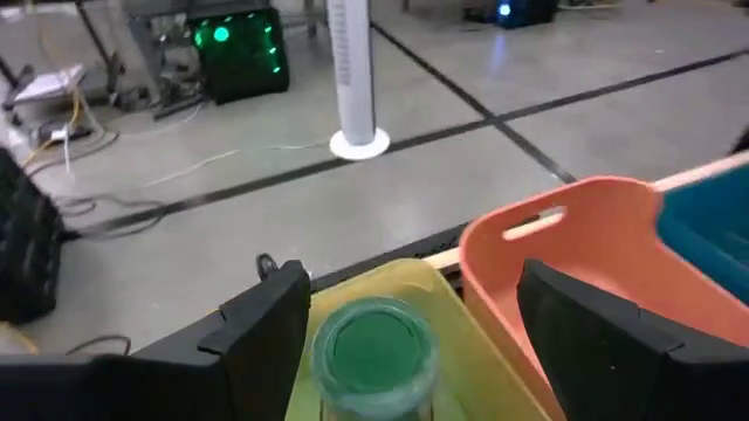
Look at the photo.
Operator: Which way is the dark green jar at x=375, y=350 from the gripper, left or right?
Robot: left
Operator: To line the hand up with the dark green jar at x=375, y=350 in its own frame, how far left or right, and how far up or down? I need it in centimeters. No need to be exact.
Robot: left by 1, down by 3
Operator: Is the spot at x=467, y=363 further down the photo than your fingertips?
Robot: yes
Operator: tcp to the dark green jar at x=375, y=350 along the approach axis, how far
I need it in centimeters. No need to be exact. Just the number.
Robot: 1
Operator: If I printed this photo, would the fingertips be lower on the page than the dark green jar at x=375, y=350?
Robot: no
